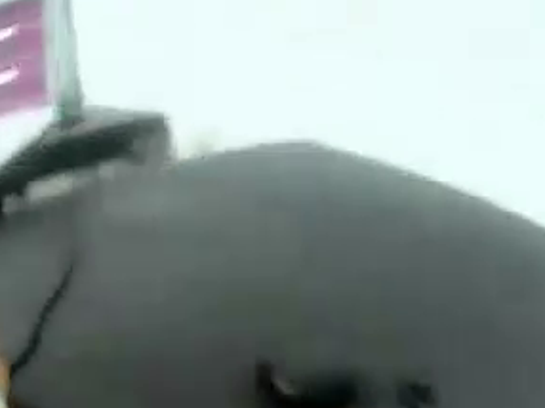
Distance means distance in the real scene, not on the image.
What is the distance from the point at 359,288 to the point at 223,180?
323 millimetres

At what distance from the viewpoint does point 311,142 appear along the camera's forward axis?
0.822 m

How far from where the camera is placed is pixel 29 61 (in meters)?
0.548

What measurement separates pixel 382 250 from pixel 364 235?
0.034m

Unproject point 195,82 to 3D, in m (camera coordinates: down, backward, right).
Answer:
(-0.362, -1.134, -0.213)

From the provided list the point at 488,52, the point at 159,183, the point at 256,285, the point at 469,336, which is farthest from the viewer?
the point at 159,183

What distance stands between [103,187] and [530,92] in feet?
2.069

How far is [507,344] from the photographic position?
0.826 ft

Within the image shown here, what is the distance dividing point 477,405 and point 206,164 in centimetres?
56.1

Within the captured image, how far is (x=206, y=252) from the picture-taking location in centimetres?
37.9

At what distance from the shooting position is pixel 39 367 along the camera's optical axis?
0.230m

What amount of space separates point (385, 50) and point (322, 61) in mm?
151

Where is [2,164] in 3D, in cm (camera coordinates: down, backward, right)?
(-6.2, -38.6, -29.9)

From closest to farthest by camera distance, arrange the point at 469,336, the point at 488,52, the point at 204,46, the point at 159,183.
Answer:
the point at 469,336, the point at 488,52, the point at 159,183, the point at 204,46

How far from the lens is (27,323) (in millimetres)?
277

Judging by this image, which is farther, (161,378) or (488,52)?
(488,52)

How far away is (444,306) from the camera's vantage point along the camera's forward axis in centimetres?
29.7

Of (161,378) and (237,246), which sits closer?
(161,378)

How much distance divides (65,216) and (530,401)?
21.42 inches

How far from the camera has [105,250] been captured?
390mm

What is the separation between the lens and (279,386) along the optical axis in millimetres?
197

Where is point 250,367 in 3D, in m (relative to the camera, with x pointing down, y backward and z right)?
(0.101, -0.237, -0.013)

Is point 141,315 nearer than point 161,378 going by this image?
No
